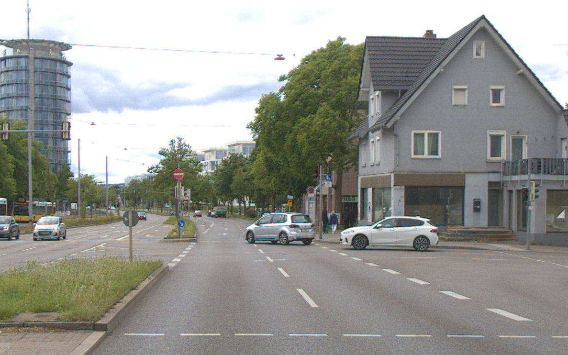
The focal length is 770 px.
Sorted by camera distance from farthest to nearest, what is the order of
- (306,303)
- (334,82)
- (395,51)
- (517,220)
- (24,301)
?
(334,82), (395,51), (517,220), (306,303), (24,301)

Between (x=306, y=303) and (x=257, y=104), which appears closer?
(x=306, y=303)

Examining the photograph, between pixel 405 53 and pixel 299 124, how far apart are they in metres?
13.4

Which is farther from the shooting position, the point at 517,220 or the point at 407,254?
the point at 517,220

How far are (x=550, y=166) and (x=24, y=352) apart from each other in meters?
36.5

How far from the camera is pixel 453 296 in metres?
14.9

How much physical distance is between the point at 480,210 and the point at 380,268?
23.6 metres

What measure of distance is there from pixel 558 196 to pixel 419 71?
1087 centimetres

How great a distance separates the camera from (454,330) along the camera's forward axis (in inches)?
415

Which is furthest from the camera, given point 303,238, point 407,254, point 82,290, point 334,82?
point 334,82

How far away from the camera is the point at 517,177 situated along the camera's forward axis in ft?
139

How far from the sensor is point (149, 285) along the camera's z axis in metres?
14.3

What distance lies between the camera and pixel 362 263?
2464 centimetres

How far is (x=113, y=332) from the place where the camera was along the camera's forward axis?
966 cm

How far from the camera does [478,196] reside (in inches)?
1754

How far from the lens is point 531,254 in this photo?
112 feet

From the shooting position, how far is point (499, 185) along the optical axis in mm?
44867

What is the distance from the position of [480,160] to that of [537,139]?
3.43 metres

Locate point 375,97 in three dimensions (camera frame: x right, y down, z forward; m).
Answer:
(5.80, -4.81, 49.57)

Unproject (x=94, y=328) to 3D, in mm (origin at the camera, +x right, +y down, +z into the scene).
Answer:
(-2379, 1811, 9563)

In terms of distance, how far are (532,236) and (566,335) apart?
3204cm

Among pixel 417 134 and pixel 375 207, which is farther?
pixel 375 207

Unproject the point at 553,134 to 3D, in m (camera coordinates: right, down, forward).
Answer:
(15.38, -2.31, 45.02)
